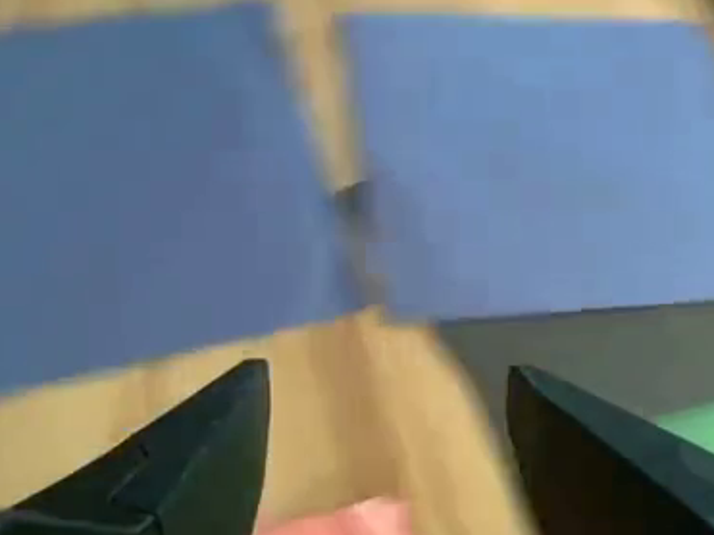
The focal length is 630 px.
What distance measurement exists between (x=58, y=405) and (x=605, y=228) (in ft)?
1.099

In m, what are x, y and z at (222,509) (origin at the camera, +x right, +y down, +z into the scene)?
(-0.016, 0.029, 0.074)

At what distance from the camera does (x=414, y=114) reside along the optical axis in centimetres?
41.0

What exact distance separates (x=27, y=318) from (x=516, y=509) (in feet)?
0.880

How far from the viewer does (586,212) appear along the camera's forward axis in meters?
0.406

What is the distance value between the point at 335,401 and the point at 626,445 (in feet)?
0.848

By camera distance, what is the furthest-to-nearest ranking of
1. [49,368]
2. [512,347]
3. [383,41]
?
[383,41] > [512,347] > [49,368]

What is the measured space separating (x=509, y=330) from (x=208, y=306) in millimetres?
170

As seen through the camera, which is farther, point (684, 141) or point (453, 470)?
point (684, 141)

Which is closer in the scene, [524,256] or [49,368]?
[49,368]

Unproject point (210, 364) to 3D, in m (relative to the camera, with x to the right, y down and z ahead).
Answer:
(-0.076, 0.050, 0.318)

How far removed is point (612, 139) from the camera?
1.430ft

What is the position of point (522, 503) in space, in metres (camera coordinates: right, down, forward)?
(0.085, 0.122, 0.322)

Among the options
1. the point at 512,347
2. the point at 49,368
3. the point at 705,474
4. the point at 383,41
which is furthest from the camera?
the point at 383,41

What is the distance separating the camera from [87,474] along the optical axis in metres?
0.063

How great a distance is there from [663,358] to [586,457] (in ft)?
1.085

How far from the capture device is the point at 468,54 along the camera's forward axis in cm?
44.1

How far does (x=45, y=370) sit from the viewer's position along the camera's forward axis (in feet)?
0.984

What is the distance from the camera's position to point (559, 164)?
1.368 ft

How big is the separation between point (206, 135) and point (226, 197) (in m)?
0.043

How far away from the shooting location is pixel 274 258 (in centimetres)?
34.9

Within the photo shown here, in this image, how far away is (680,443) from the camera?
76 mm

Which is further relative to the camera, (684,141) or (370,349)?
(684,141)
